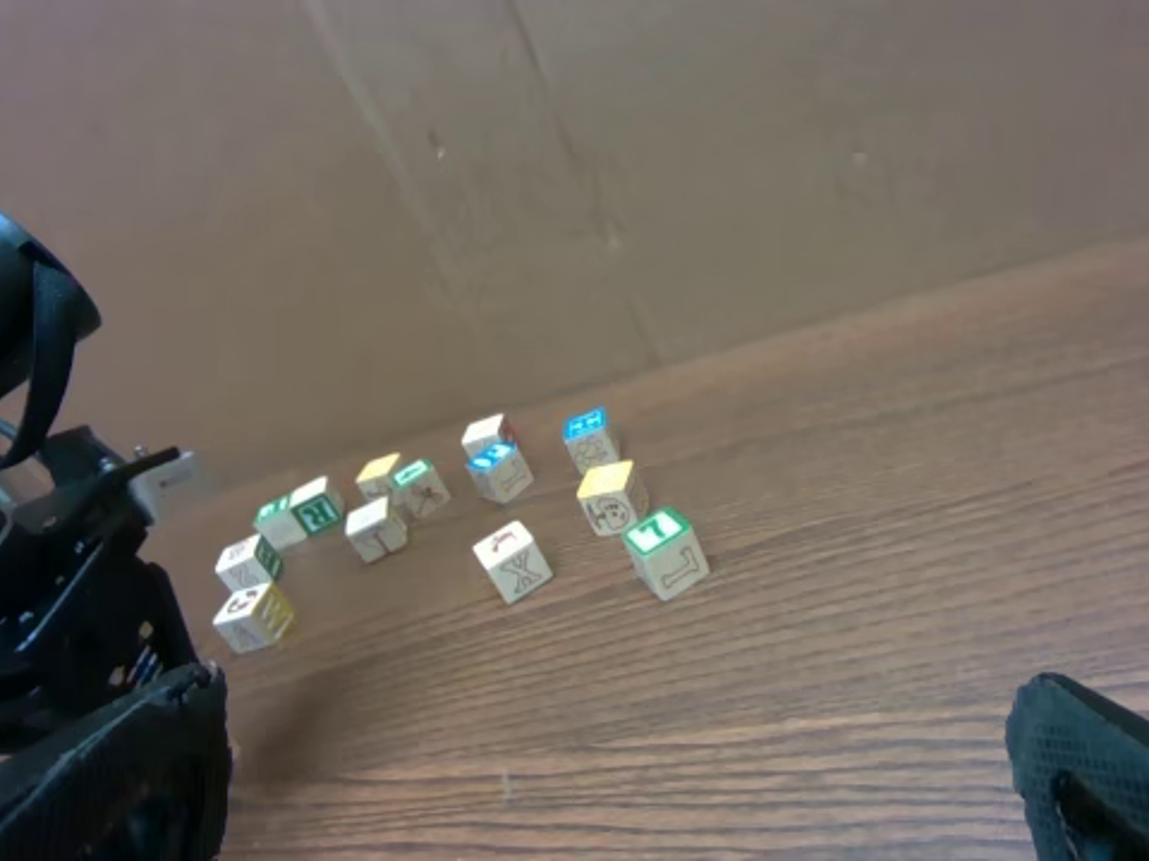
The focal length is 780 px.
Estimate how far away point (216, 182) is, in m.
0.641
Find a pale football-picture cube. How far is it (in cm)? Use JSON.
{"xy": [508, 551], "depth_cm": 43.3}
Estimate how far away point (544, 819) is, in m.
0.308
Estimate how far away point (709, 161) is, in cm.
56.5
